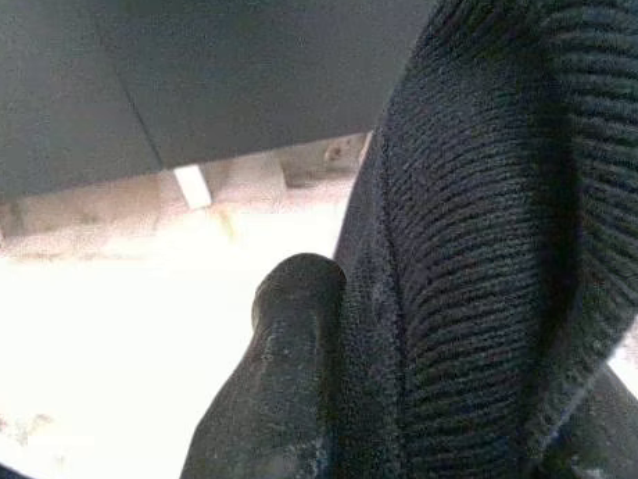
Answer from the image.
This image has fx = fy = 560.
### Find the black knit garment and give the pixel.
(541, 203)

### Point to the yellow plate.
I can't tell, because I don't see any yellow plate.

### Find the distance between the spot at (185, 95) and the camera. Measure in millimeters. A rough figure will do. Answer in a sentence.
Its depth is about 647 mm.

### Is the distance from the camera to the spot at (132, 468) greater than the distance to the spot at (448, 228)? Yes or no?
yes

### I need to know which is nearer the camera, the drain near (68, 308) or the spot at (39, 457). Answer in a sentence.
No drain in view, so I can't say.

